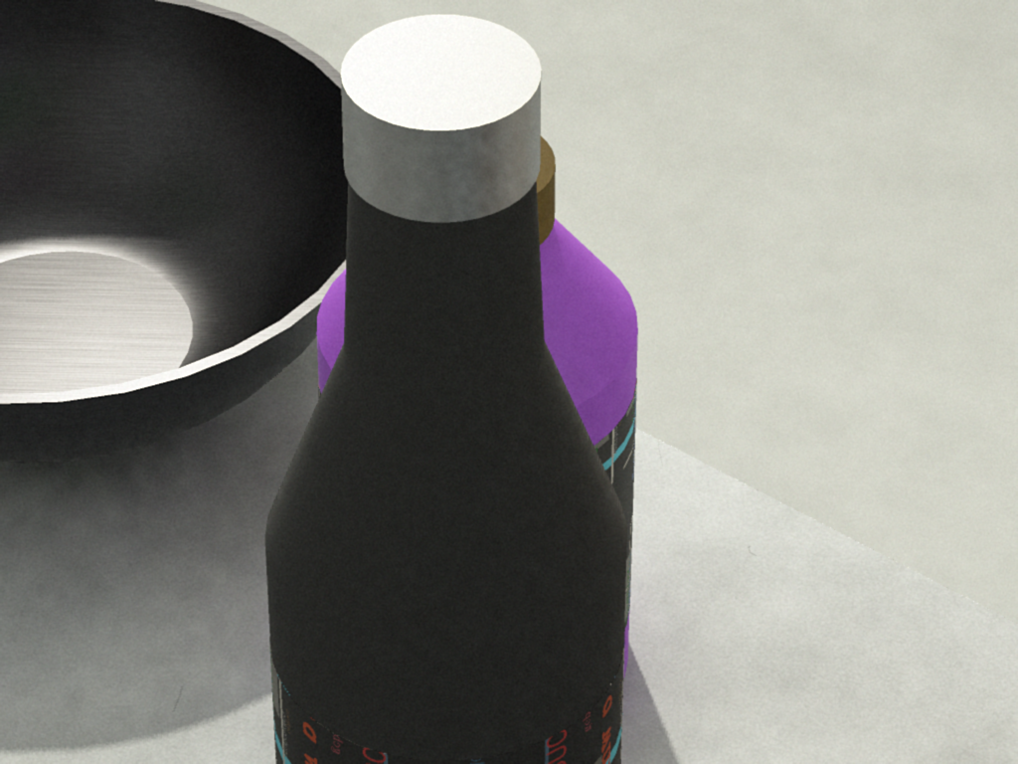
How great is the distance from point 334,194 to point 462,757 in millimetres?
281

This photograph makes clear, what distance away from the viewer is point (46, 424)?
809 millimetres

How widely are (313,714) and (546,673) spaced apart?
4.1 centimetres

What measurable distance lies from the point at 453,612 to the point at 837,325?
1275 millimetres

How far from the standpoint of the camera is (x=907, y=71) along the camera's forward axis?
2.037 m

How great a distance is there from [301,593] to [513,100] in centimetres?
9.7

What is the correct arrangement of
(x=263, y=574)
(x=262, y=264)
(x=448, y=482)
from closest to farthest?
(x=448, y=482)
(x=263, y=574)
(x=262, y=264)

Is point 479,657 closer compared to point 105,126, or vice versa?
point 479,657

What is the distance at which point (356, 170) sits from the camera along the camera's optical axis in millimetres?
579

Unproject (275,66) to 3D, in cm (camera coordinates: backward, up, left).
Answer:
(-90.5, 7.4, 5.5)

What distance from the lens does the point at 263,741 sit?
0.793 meters

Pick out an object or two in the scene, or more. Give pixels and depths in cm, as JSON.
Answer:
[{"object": "bottle", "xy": [445, 448], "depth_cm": 60.1}]

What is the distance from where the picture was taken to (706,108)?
201.1cm

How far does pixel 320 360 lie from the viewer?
753mm

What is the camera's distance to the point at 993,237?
192.7cm

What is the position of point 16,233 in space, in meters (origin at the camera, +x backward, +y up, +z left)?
(-0.917, 0.035, 0.117)

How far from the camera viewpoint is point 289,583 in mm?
624

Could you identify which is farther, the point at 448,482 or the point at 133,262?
the point at 133,262
